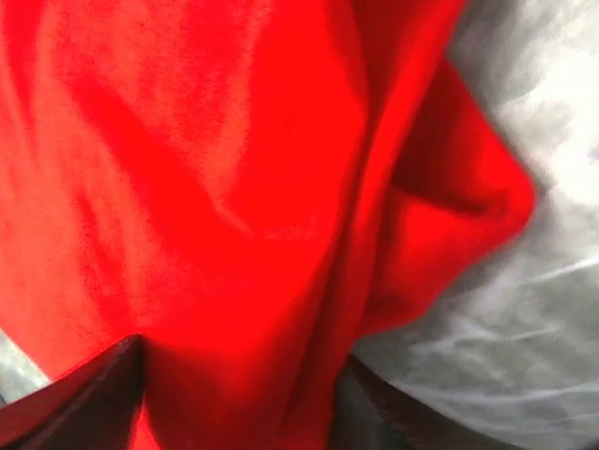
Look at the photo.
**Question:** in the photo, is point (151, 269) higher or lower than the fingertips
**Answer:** Higher.

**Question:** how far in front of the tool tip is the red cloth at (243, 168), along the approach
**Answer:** 0.7 cm.

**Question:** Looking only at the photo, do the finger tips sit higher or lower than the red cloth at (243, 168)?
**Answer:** Lower.

